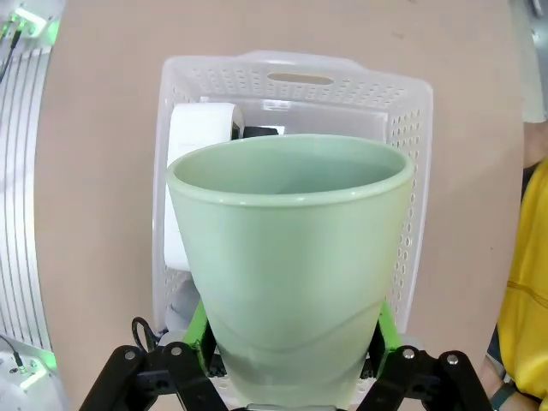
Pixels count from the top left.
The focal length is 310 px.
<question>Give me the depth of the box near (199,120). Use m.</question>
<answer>0.215</answer>
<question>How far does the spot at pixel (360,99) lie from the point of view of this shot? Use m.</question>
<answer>0.253</answer>
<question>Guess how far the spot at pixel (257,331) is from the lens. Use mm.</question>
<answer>85</answer>
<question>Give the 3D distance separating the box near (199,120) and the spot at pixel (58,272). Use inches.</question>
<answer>11.7</answer>
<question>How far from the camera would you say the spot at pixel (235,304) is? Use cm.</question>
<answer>8.2</answer>
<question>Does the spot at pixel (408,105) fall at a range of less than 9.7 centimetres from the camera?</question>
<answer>no</answer>
